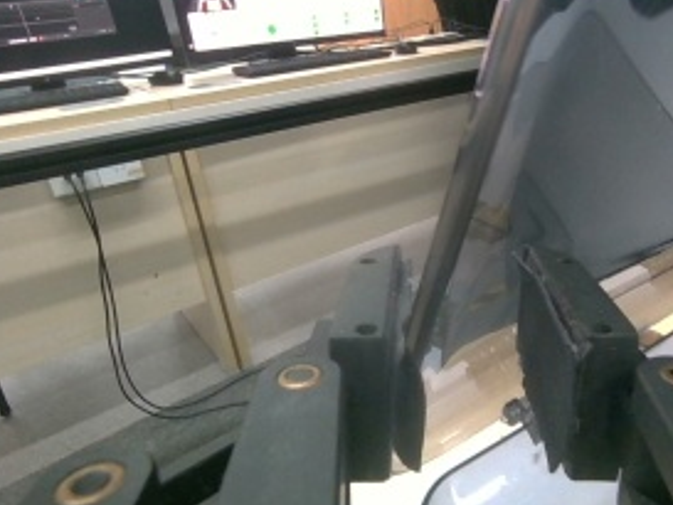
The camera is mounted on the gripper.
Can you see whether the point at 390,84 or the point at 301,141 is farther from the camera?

point at 301,141

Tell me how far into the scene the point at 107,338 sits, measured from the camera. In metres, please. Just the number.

1.28

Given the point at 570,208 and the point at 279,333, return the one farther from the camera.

point at 279,333

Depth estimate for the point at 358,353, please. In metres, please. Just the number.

0.08

